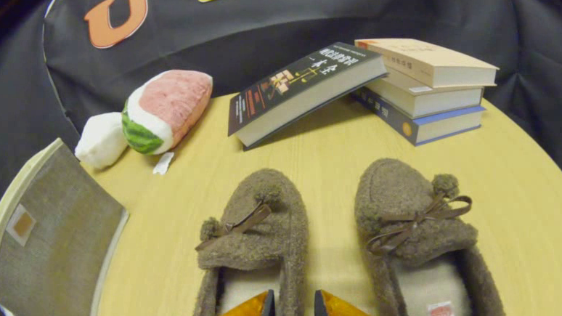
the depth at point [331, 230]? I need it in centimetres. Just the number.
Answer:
20.9
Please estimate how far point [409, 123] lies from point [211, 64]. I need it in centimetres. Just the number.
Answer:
59.3
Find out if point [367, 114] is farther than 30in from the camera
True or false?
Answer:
False.
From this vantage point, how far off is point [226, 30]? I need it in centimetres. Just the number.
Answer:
57.5
